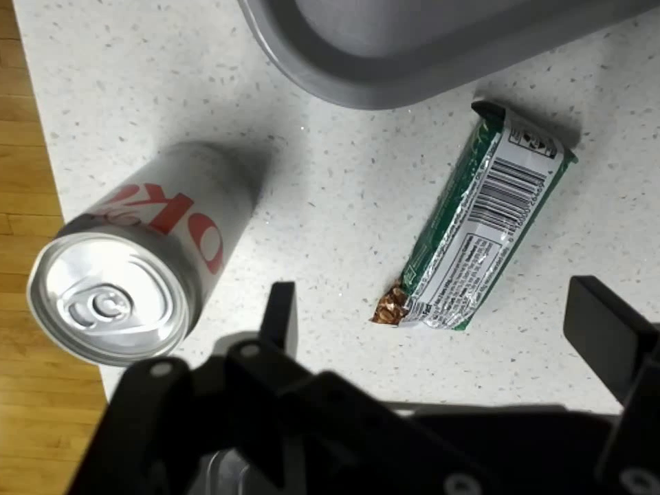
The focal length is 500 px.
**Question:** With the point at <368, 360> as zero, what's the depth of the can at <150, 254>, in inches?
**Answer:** Looks like -5.7 inches.

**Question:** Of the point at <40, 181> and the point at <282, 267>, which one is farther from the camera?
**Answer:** Probably the point at <40, 181>.

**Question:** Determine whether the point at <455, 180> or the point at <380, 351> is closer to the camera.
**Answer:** That's the point at <455, 180>.

